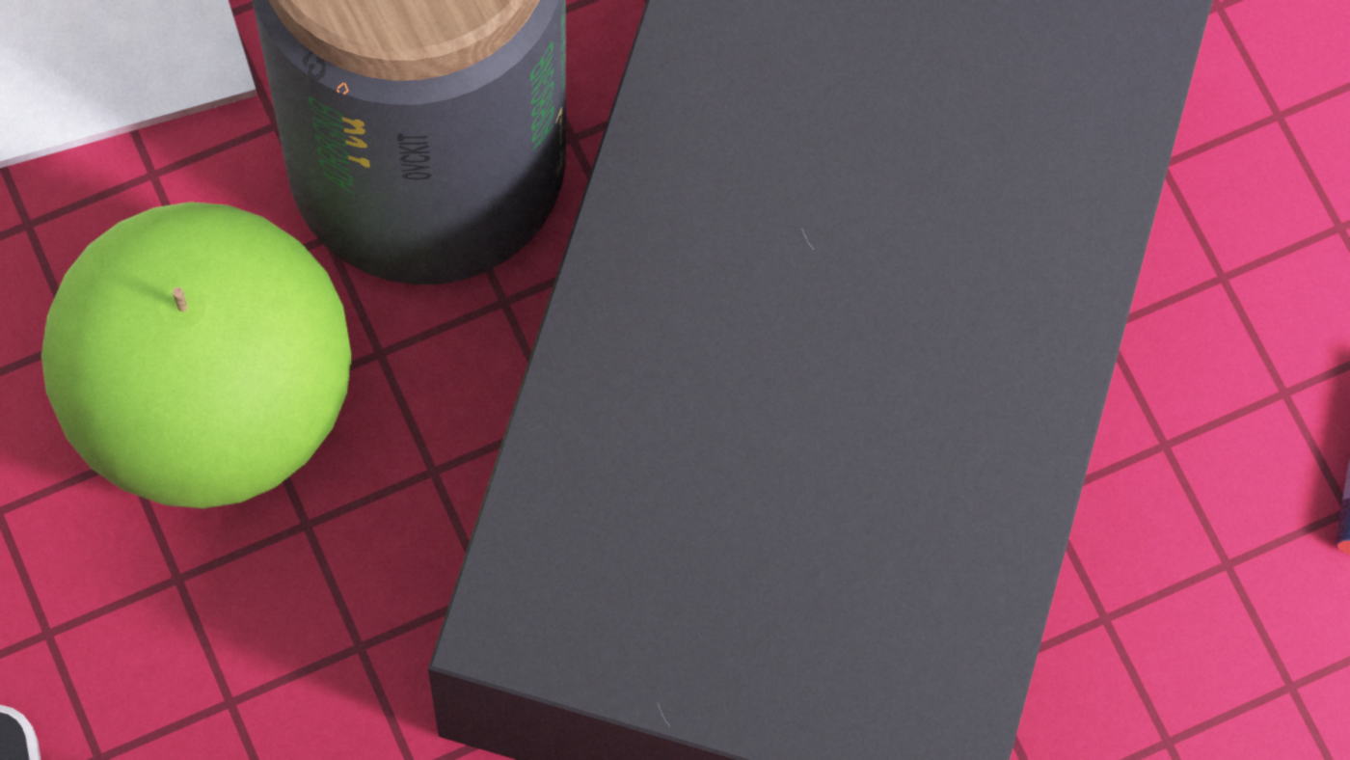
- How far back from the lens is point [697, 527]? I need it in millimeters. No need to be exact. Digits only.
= 819
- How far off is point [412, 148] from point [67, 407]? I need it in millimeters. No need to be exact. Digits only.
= 108
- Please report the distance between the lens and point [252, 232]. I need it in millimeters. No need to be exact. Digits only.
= 851
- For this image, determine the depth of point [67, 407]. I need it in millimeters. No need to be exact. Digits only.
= 846
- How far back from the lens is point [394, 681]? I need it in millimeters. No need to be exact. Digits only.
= 877
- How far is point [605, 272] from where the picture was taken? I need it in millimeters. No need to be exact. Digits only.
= 840
